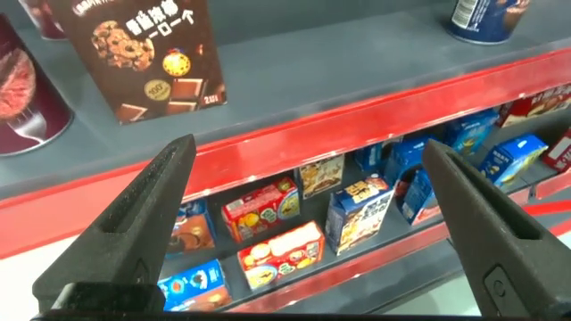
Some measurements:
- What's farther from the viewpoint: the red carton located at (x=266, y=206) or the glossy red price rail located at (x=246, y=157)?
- Farther: the red carton
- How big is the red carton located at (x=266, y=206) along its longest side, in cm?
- Roughly 16 centimeters at its longest.
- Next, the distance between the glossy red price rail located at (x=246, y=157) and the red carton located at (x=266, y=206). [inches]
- It's about 14 inches.
